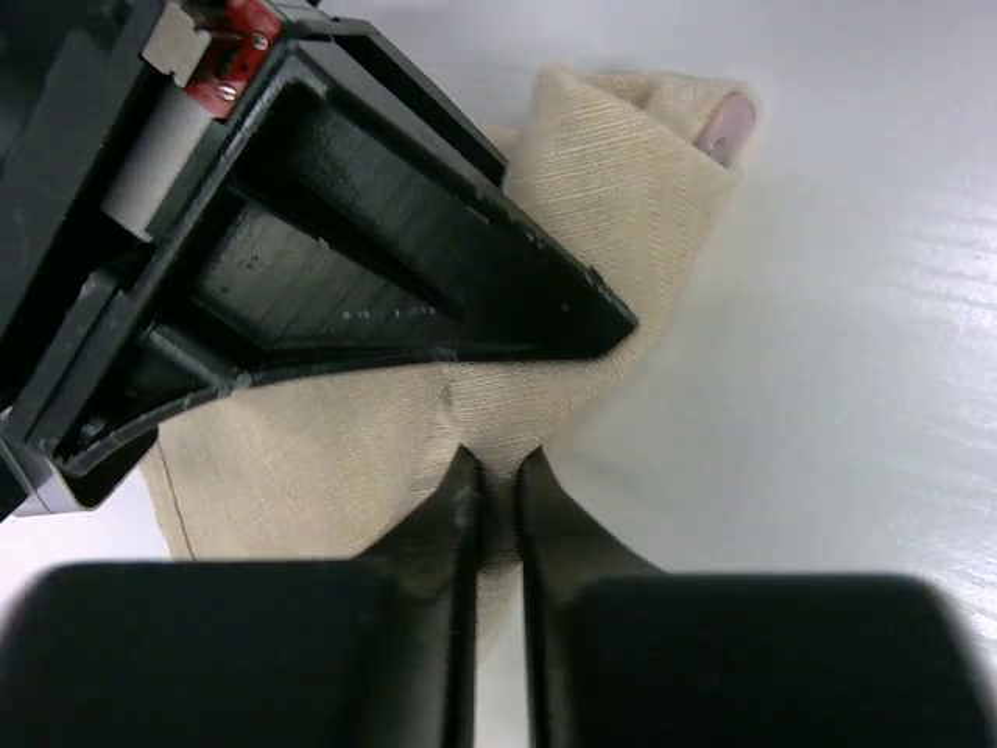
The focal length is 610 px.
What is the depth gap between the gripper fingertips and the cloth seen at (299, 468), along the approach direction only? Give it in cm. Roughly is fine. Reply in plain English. 3cm.
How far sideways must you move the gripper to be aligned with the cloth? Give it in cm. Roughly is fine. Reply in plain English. I'd say 7cm left.
